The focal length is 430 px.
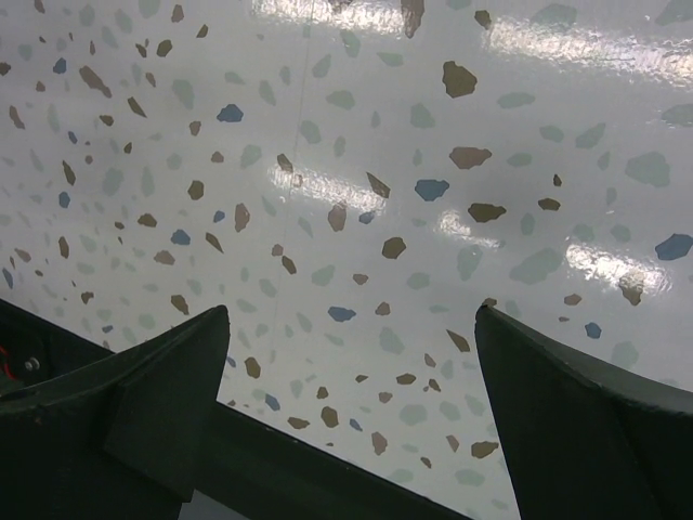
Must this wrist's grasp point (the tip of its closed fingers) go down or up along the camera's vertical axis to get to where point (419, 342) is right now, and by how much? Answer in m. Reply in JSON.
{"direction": "down", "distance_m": 0.030}

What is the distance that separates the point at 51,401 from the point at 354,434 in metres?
0.273

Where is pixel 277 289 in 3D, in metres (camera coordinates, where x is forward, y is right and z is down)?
(0.298, -0.054, 0.016)

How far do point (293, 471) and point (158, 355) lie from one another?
0.291m

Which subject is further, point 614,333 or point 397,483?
point 397,483

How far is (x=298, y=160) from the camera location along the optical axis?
0.854 ft

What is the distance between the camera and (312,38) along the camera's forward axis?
23.3 cm

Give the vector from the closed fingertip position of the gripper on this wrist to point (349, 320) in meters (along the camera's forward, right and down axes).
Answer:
(0.135, -0.003, 0.018)

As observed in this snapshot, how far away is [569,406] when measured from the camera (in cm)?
8.5

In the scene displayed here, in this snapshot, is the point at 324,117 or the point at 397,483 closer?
the point at 324,117

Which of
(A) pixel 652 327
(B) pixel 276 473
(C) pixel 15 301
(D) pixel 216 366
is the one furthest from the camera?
(C) pixel 15 301

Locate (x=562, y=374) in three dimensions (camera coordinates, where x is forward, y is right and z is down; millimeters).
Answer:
(88, 43, 22)

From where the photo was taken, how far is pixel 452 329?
25.9cm

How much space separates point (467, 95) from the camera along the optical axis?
21.4 cm

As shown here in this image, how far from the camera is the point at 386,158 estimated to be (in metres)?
0.240

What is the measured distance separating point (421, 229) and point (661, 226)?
0.117 m

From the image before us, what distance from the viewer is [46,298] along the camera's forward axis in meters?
0.404

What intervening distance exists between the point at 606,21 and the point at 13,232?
0.479 meters

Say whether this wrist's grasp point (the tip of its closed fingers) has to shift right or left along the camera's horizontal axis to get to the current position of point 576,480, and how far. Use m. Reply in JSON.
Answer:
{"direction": "right", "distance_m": 0.045}

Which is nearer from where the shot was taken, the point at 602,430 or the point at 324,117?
the point at 602,430

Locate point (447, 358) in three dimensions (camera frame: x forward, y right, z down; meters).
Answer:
(0.267, 0.058, 0.057)

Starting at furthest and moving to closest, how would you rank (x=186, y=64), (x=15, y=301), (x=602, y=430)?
(x=15, y=301), (x=186, y=64), (x=602, y=430)

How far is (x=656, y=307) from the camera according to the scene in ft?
0.701

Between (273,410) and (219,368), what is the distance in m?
0.217

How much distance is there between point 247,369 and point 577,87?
286 millimetres

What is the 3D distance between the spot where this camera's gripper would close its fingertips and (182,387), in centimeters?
6.0

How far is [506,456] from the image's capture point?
121mm
